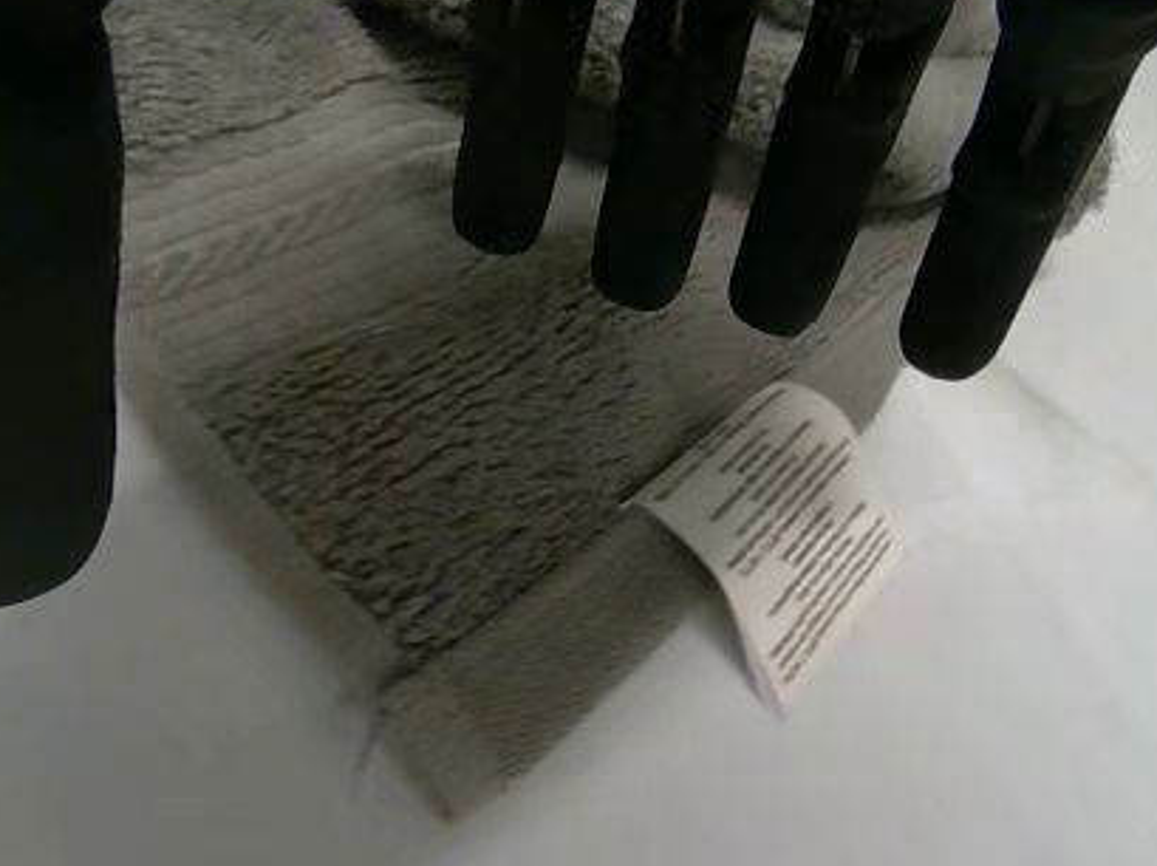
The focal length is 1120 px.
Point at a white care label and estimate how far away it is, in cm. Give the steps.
Location: (782, 536)
Opposite edges: (716, 430), (851, 623)
Apparent size = sqrt((851 - 716)^2 + (623 - 430)^2) = 236 px
True size ≈ 4.1 cm
Distance = focal length * true size / apparent size = 1120 * 4.1 / 236 = 19.5 cm
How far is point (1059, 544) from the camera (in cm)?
22.7
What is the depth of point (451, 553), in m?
0.149
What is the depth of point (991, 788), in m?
0.186
